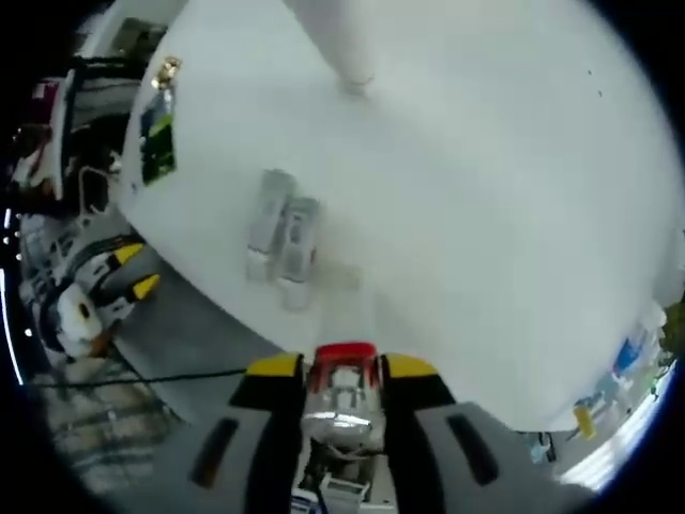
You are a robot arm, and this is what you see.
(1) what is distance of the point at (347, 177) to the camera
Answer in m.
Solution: 0.203m
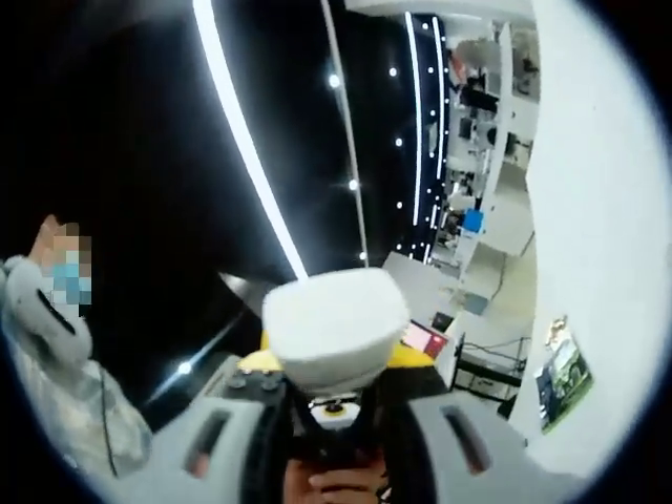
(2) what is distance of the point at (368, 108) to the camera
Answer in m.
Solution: 2.825m
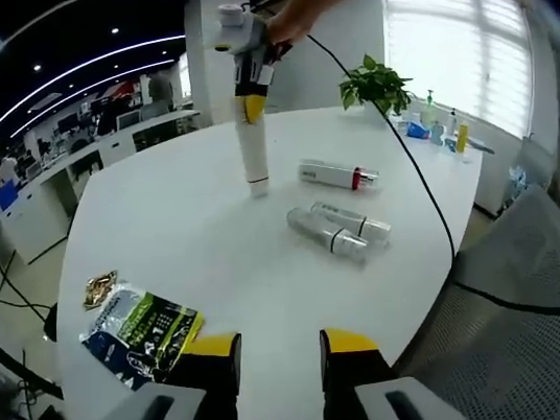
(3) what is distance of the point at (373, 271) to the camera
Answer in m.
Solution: 0.247m
